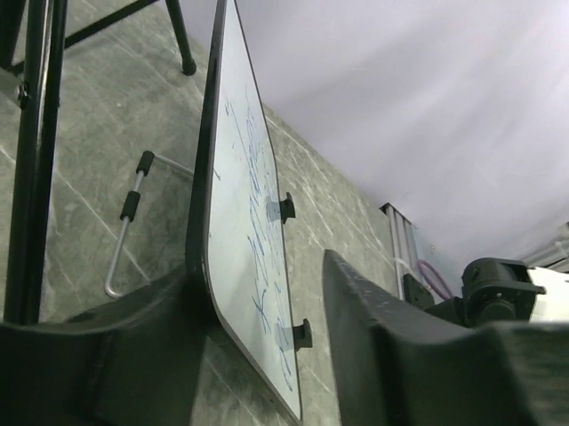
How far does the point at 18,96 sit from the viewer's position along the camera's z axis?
0.14 metres

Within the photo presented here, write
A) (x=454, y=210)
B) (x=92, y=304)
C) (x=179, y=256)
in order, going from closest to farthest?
(x=92, y=304) < (x=179, y=256) < (x=454, y=210)

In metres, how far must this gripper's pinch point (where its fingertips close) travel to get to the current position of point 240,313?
0.03

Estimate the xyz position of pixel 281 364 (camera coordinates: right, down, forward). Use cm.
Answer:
(-0.1, 8.7, 20.1)

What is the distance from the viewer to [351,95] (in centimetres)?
59.5

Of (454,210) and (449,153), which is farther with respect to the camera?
(454,210)

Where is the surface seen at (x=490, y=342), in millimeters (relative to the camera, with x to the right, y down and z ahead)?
(20, 13, 34)

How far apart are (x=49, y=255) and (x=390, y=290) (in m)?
0.43

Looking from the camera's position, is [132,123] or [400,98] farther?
[400,98]

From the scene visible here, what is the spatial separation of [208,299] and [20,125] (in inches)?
4.52

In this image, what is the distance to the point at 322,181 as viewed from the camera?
564mm

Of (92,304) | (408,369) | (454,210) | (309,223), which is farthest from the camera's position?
(454,210)

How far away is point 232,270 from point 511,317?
0.39 metres

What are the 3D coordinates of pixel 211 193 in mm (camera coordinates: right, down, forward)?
(-25, -7, 118)

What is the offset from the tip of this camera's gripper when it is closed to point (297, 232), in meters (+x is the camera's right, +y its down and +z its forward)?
(0.023, 0.003, 0.279)

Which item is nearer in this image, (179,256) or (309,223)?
(179,256)

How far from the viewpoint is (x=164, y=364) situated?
3.32 inches

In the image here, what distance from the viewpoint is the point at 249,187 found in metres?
0.20

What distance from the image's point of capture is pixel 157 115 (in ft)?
1.23

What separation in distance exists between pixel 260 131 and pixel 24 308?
0.22 meters

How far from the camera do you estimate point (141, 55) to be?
421 millimetres

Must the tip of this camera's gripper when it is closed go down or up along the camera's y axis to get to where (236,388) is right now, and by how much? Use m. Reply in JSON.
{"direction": "down", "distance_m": 0.110}

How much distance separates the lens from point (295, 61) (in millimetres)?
578

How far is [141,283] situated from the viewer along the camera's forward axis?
25.2 cm

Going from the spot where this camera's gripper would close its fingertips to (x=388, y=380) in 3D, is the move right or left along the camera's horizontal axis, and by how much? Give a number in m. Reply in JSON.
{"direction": "right", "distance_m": 0.023}

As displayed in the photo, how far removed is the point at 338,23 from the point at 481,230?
1.627 feet

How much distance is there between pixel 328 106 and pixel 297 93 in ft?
0.19
